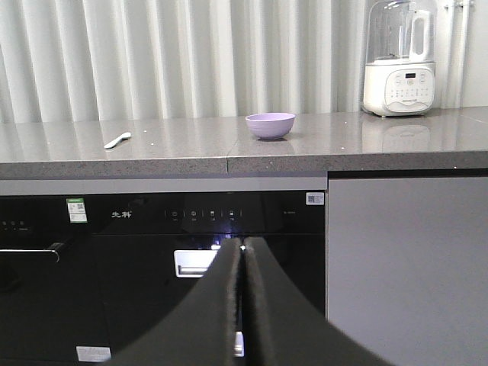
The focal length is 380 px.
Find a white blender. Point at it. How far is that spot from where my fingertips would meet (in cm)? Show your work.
Where the fingertips would meet: pixel (244, 265), depth ≈ 12.0 cm
White blender: pixel (399, 56), depth ≈ 123.1 cm
Forward = object depth - fingertip depth = 123.1 - 12.0 = 111.1 cm
Right of the fingertips ≈ 50.3 cm
Down from the fingertips ≈ -39.9 cm
Straight-line distance = sqrt(forward^2 + right^2 + down^2) = sqrt(111.1^2 + 50.3^2 + (-39.9)^2) = 128.3 cm
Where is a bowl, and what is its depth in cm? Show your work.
Location: (269, 126)
Opposite edges: (248, 126), (292, 126)
Size in the image = 292 - 248 = 44 px
Real size ≈ 11.5 cm
Depth = focal length * real size / size in the image = 380 * 11.5 / 44 = 99.3 cm
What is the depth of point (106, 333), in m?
1.05
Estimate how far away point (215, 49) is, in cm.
144.5
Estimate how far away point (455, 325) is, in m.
0.93
